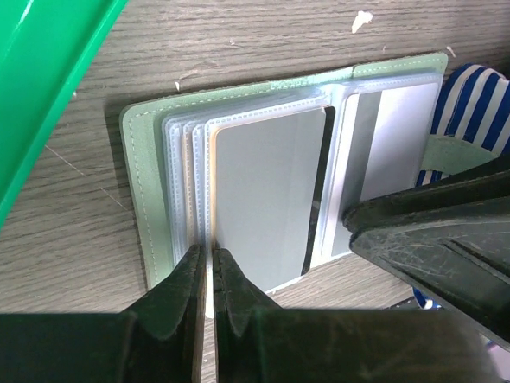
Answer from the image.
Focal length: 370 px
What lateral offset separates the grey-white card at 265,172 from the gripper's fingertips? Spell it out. Right two centimetres.
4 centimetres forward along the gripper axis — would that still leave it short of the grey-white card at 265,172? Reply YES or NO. NO.
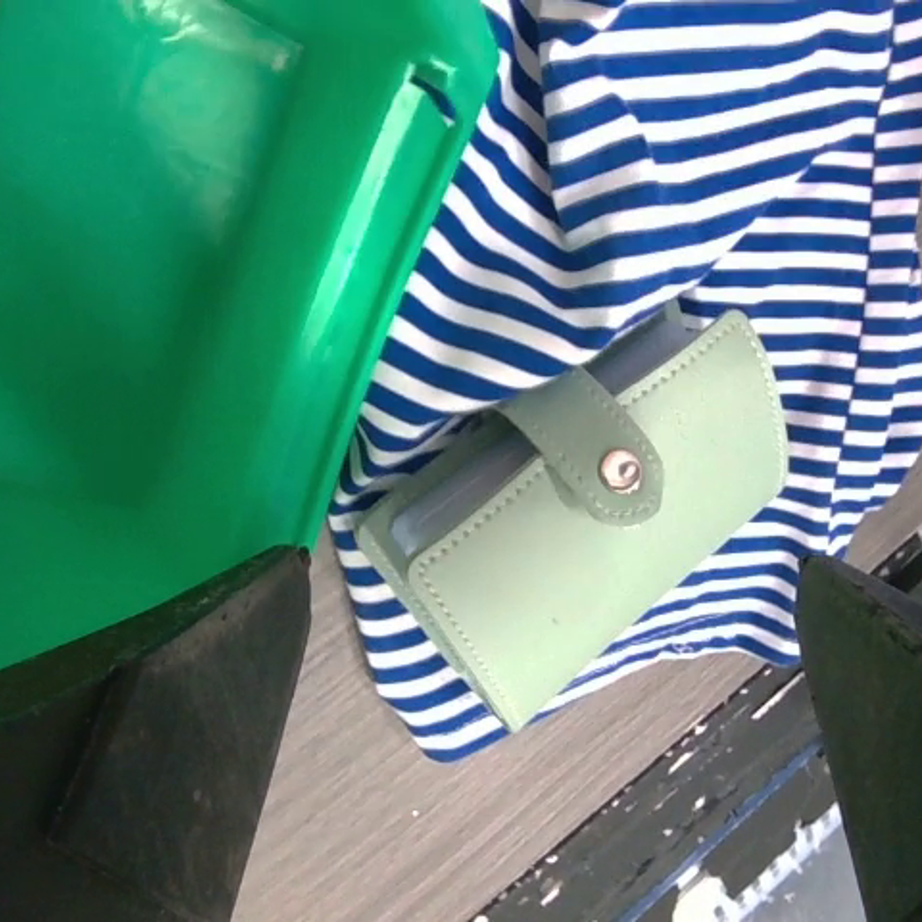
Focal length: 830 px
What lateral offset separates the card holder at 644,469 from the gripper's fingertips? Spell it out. Right two centimetres.
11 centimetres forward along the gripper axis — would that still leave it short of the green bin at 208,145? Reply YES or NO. NO.
